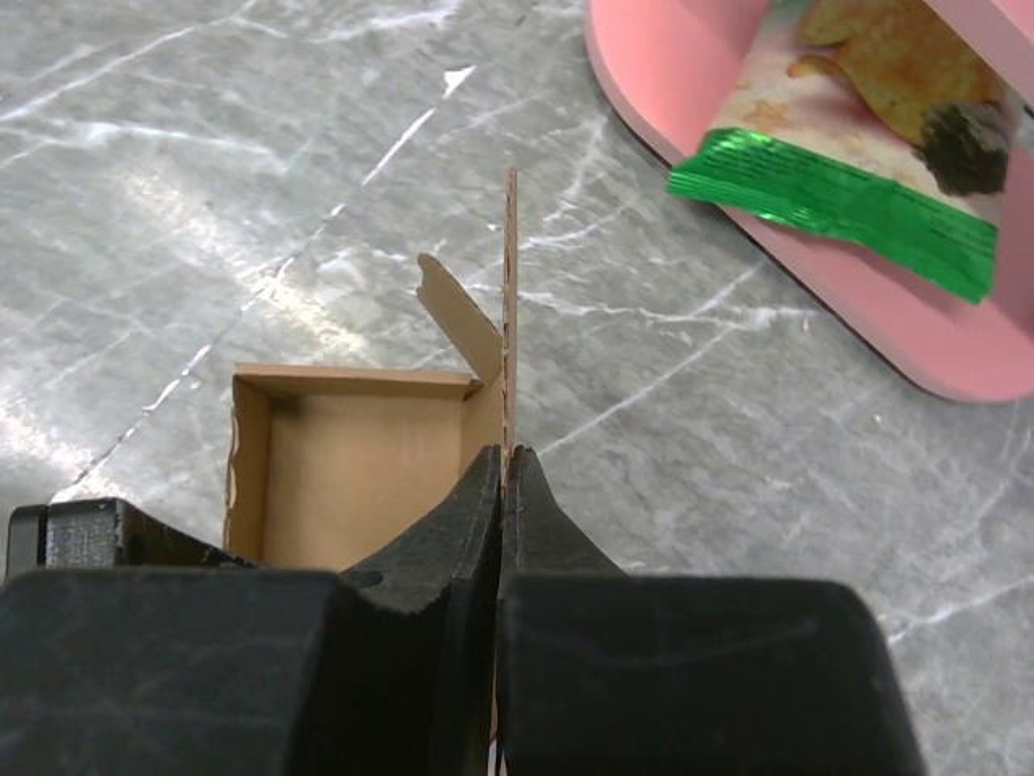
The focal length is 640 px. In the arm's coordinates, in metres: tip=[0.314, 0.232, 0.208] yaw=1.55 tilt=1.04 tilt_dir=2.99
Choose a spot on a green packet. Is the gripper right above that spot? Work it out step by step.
Green packet: pixel (863, 130)
Going straight down, the gripper lands at: (445, 472)
Offset right in the image ≈ 0.196 m
Offset up in the image ≈ 0.167 m
Image right, in the arm's axes = (cos(yaw), sin(yaw)) = (cos(1.55), sin(1.55)) = (0.021, 1.000)
Image up, in the arm's axes = (-sin(yaw), cos(yaw)) = (-1.000, 0.021)
Move = offset right * image right + offset up * image up = 0.196 * (0.021, 1.000) + 0.167 * (-1.000, 0.021) = (-0.163, 0.200) m
Target = tip + move = (0.314, 0.232) + (-0.163, 0.200) = (0.151, 0.432) m
Distance to move = sqrt((-0.163)^2 + 0.200^2) = 0.258 m
Lined up (within 0.02 m)? 0.258 >= 0.02, so no
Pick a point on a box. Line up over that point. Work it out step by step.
Box: pixel (343, 453)
Going straight down, the gripper lands at: (445, 472)
Offset right in the image ≈ -0.053 m
Offset up in the image ≈ 0.009 m
Image right, in the arm's axes = (cos(yaw), sin(yaw)) = (cos(1.55), sin(1.55)) = (0.021, 1.000)
Image up, in the arm's axes = (-sin(yaw), cos(yaw)) = (-1.000, 0.021)
Move = offset right * image right + offset up * image up = -0.053 * (0.021, 1.000) + 0.009 * (-1.000, 0.021) = (-0.010, -0.053) m
Target = tip + move = (0.314, 0.232) + (-0.010, -0.053) = (0.304, 0.179) m
Distance to move = sqrt((-0.010)^2 + (-0.053)^2) = 0.054 m
Lined up before the move (within 0.02 m)? 0.054 >= 0.02, so no
